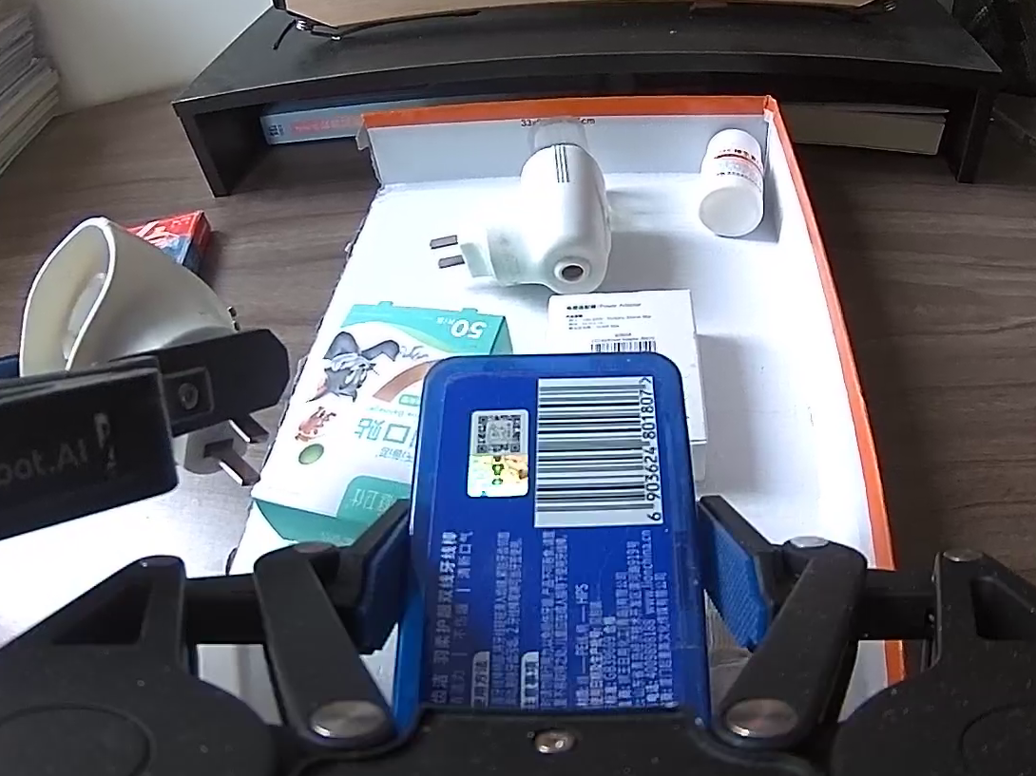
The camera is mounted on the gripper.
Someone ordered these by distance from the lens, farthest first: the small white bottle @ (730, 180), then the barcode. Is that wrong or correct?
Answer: correct
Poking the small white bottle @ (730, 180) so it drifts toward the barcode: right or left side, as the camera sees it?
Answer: right
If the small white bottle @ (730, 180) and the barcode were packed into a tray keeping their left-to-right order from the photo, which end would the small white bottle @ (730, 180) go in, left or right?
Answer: right
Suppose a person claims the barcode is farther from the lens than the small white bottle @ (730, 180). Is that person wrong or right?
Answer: wrong
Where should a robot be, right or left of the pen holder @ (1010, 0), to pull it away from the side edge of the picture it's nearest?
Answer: left
